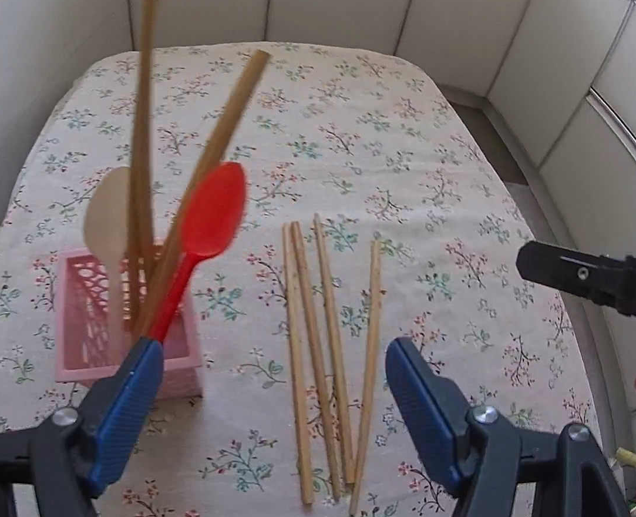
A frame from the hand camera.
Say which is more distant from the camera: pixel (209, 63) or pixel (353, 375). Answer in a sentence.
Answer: Pixel (209, 63) sits farther back.
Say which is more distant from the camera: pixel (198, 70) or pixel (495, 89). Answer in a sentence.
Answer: Pixel (495, 89) sits farther back.
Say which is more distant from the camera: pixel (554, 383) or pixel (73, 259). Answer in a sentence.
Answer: Pixel (554, 383) sits farther back.
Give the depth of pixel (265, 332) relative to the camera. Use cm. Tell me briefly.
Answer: About 27.2cm from the camera.
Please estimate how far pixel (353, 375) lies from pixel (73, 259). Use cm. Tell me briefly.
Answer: Looks like 21.1cm.
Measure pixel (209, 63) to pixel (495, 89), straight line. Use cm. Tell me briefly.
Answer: Estimated: 103.4cm.
